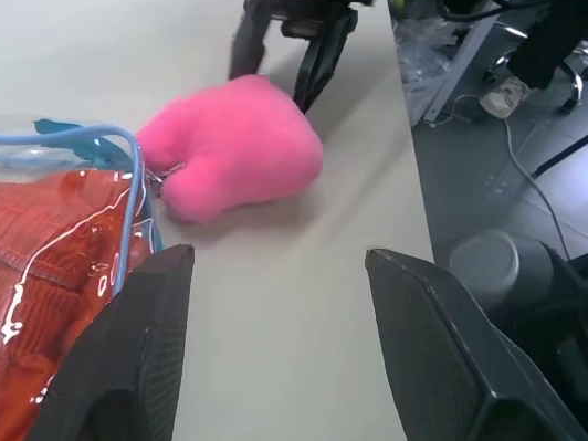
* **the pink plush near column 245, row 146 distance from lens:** 233 millimeters
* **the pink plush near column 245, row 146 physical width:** 91 millimeters
